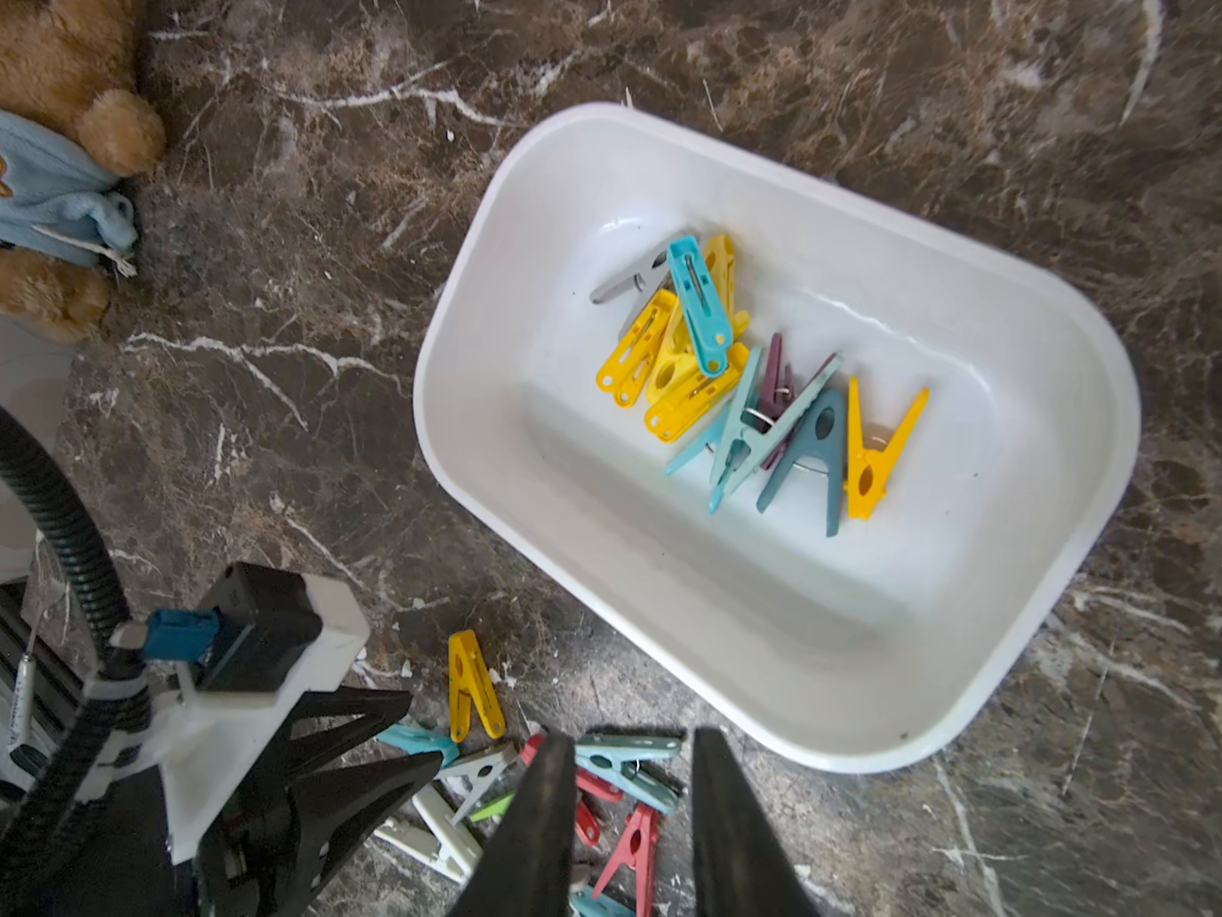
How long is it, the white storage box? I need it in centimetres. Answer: Approx. 24.4 cm.
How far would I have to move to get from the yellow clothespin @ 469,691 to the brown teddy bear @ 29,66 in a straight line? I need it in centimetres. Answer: Approx. 52.8 cm.
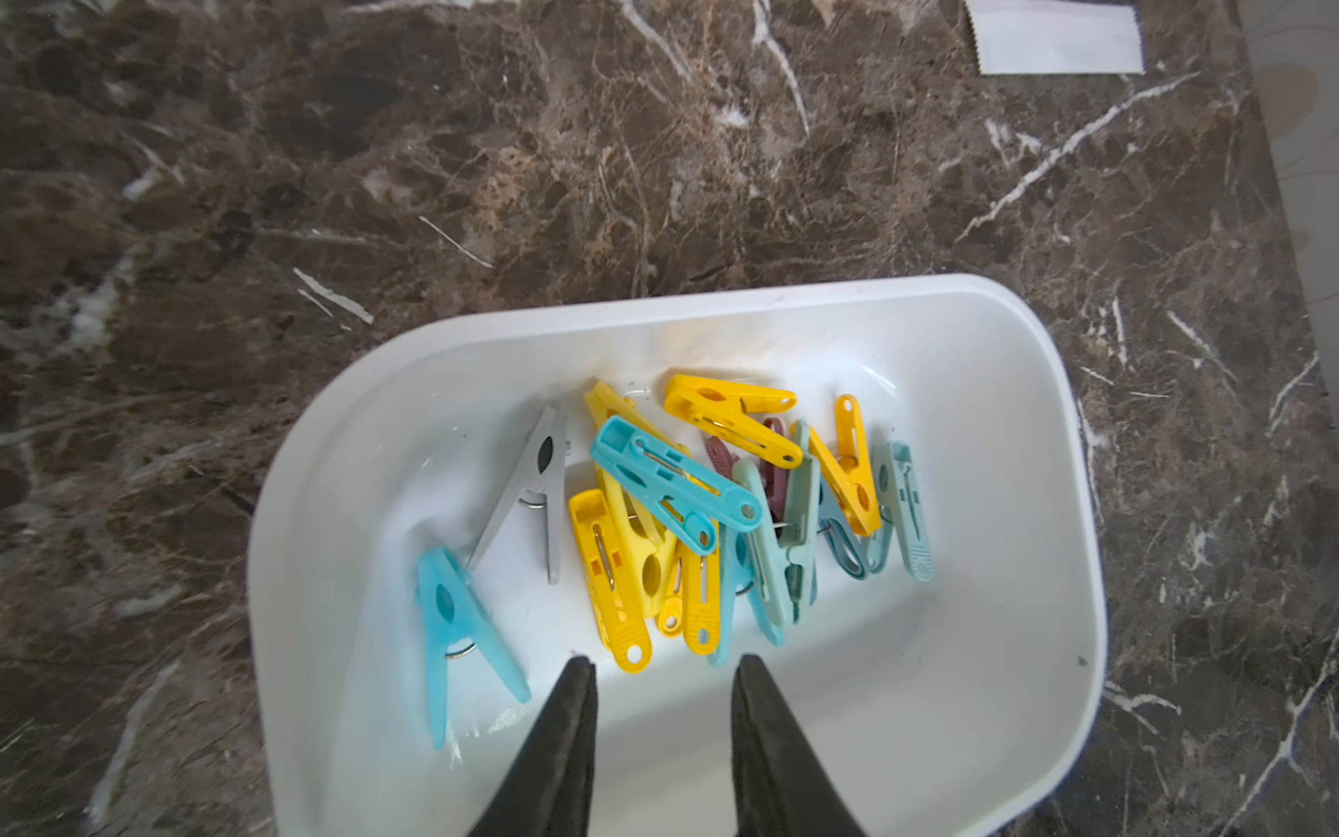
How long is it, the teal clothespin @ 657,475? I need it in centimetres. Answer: Approx. 5.2 cm.
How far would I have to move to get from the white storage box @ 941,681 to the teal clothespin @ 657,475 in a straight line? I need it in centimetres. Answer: Approx. 15.8 cm.
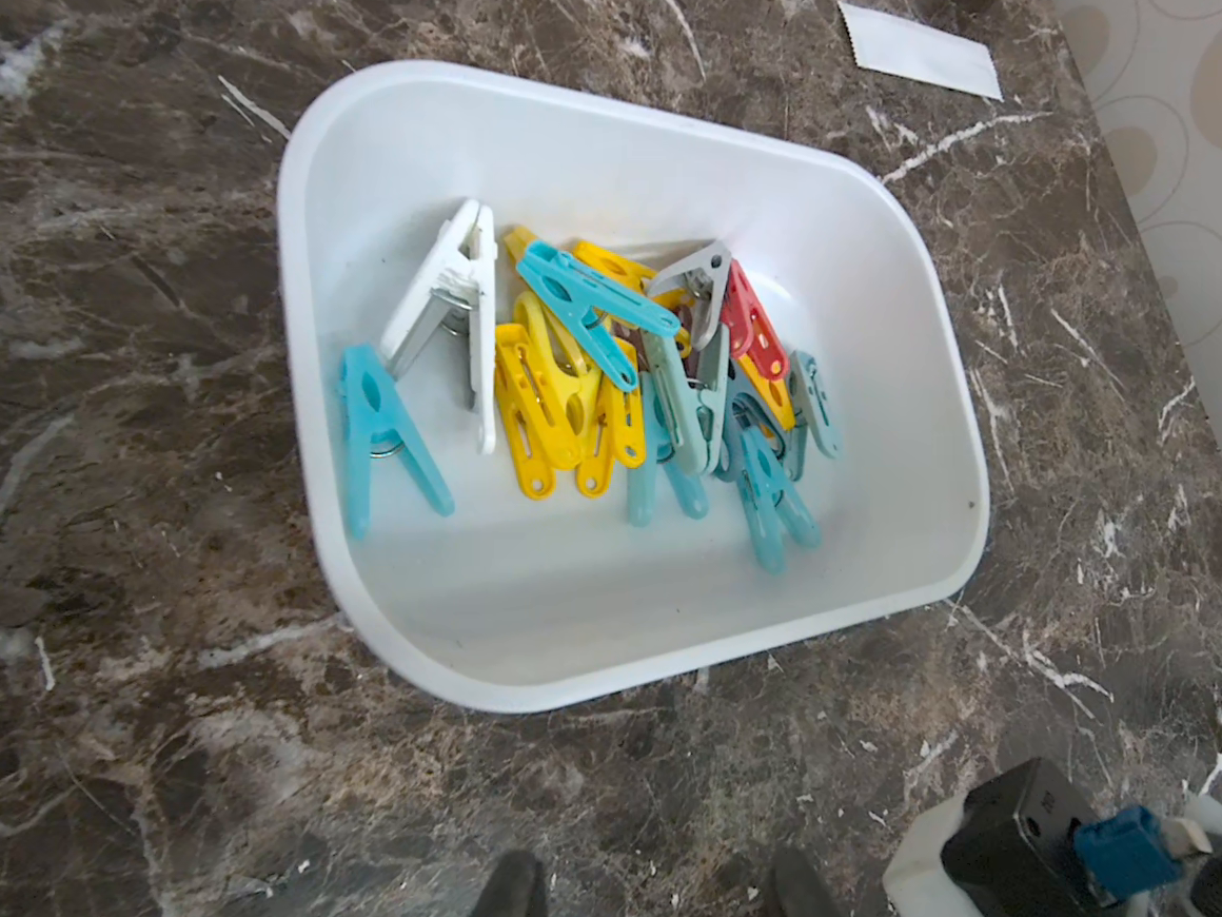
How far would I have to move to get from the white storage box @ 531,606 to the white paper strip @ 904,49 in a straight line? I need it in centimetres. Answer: Approx. 41.2 cm.
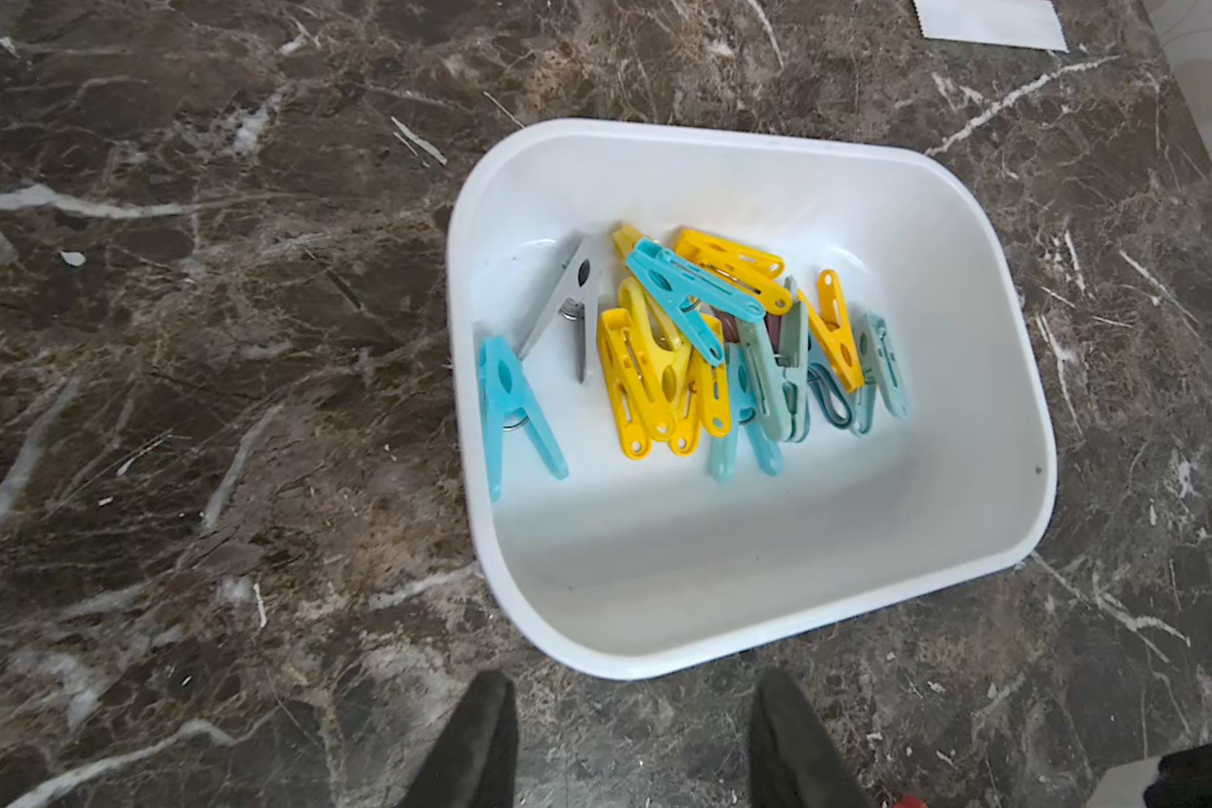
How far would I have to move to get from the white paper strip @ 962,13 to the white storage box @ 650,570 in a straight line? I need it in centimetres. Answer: Approx. 40.5 cm.
